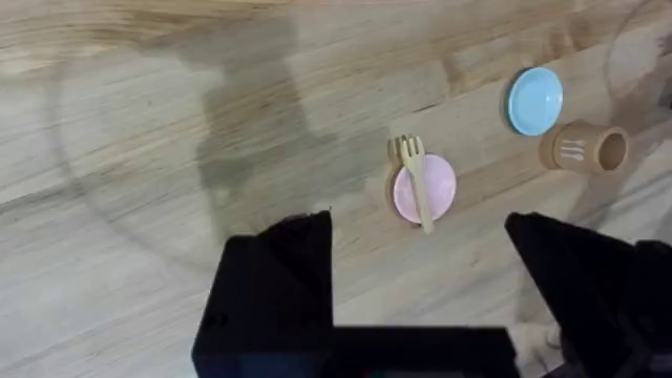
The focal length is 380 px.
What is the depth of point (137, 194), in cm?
35.1
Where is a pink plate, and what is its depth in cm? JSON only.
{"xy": [441, 188], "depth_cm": 44.4}
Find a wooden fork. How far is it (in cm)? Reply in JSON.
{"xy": [417, 180], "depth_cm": 42.9}
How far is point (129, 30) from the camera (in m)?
0.322
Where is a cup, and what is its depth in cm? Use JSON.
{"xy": [585, 149], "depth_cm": 45.0}
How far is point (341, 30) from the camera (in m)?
0.377
